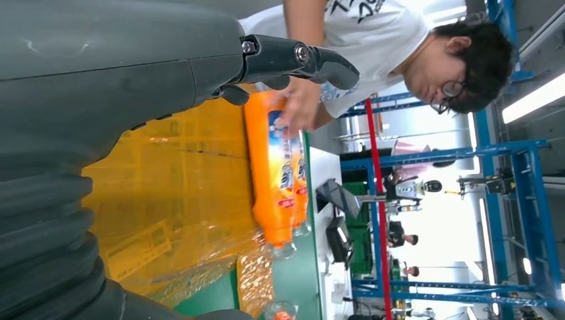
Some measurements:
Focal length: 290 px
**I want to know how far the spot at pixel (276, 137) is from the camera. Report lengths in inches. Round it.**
20 in, roughly.

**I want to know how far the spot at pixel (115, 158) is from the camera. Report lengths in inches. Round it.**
11 in, roughly.

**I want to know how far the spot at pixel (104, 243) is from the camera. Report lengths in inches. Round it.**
10 in, roughly.

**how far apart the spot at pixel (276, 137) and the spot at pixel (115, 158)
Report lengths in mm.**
approx 286 mm

